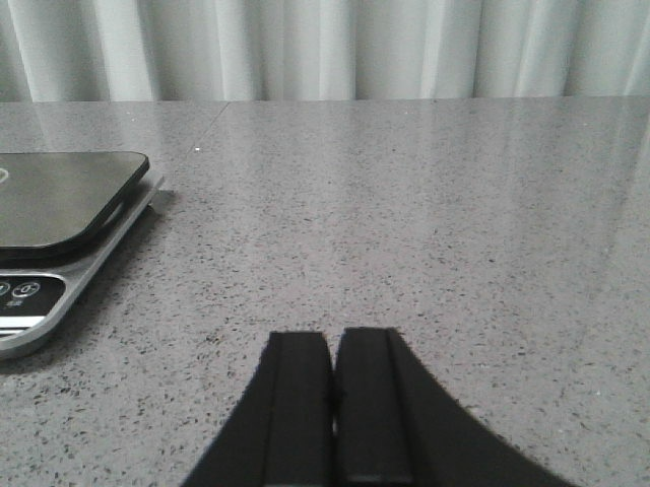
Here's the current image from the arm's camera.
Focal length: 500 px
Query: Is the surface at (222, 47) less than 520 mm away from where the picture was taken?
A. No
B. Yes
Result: A
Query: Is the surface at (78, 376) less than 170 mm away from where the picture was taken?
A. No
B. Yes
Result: A
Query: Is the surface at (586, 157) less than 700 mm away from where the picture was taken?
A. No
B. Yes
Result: B
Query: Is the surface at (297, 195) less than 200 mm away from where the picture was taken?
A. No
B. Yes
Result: A
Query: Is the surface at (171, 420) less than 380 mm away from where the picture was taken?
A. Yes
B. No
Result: A
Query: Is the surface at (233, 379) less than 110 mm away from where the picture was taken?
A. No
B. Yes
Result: A
